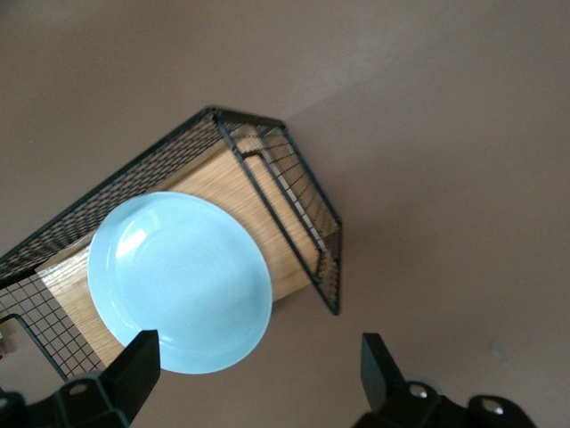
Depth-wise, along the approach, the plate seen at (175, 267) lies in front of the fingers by 17 centimetres.
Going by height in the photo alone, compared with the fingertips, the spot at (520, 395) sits lower.
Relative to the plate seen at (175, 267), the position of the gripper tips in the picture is lower.
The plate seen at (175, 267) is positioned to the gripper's left.
